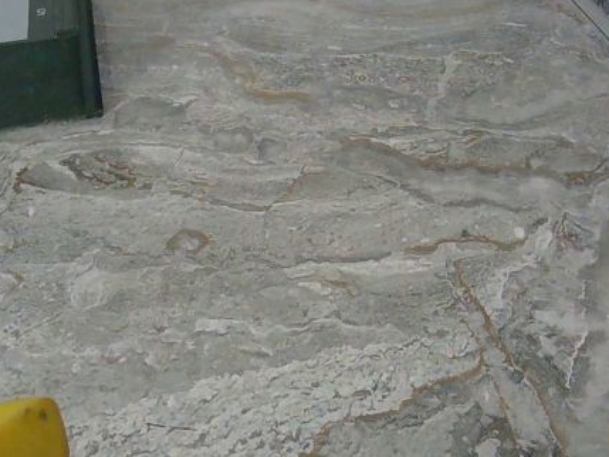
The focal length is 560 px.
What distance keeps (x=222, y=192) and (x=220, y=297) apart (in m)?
0.048

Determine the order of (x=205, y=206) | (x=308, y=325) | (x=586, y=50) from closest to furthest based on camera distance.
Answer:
(x=308, y=325) → (x=205, y=206) → (x=586, y=50)

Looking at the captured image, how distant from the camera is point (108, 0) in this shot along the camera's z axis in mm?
310

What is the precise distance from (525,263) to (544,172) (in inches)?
2.06

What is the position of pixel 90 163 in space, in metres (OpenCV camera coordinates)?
(-0.086, -0.026, 0.227)

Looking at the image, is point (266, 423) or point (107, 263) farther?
point (107, 263)

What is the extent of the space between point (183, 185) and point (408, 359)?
0.359 feet

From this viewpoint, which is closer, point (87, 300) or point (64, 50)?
point (87, 300)

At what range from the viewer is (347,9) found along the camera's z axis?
31.1cm

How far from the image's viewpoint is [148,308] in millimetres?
185

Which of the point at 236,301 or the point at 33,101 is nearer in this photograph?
the point at 236,301

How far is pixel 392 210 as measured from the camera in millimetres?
214

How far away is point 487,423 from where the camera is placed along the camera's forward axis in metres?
0.161

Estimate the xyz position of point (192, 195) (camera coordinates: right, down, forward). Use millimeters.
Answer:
(-43, -13, 217)

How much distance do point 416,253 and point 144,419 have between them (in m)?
0.105

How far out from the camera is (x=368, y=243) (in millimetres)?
204

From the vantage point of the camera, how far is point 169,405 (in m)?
0.165

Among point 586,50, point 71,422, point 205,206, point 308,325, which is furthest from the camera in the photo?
point 586,50

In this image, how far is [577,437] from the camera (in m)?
0.159

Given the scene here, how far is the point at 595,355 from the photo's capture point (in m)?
0.176

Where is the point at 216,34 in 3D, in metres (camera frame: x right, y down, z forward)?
(-0.046, -0.102, 0.291)

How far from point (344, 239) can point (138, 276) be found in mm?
73

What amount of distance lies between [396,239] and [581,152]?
0.102m
